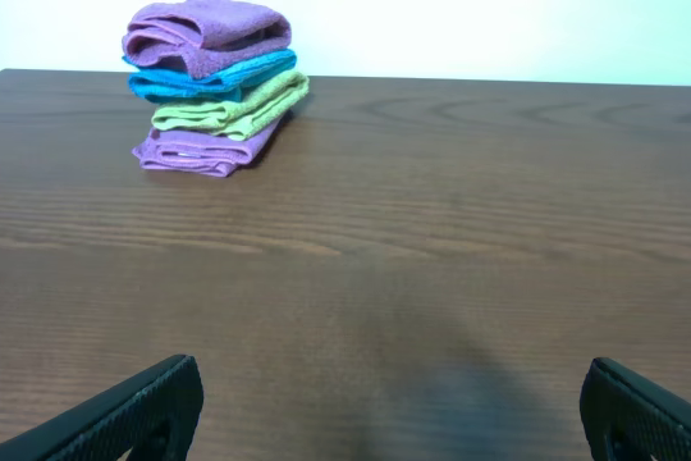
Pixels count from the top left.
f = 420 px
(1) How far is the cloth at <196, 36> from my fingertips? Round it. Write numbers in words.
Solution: Thirty-eight centimetres.
